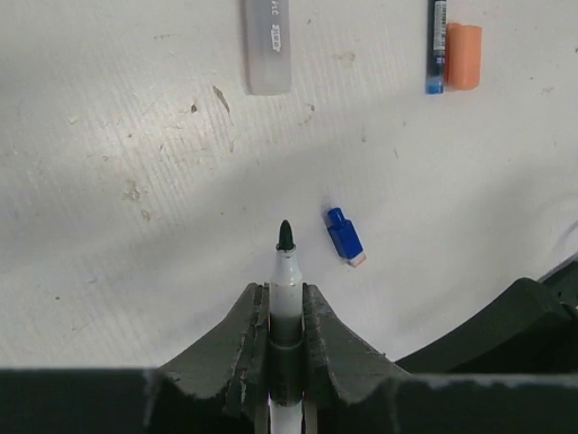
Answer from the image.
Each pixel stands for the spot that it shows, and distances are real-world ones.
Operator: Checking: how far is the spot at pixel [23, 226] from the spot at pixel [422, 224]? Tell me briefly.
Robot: Roughly 10.0 inches.
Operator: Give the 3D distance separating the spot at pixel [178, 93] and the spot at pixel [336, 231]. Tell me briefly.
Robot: About 4.8 inches.
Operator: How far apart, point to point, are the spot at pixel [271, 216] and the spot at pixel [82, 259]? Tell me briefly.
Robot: 4.1 inches
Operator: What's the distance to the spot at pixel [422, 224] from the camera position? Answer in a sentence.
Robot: I'd estimate 12.8 inches.
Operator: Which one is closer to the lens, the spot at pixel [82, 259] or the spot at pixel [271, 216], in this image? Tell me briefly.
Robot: The spot at pixel [82, 259], by the look of it.
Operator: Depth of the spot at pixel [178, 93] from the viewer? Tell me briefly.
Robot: 8.9 inches, roughly.
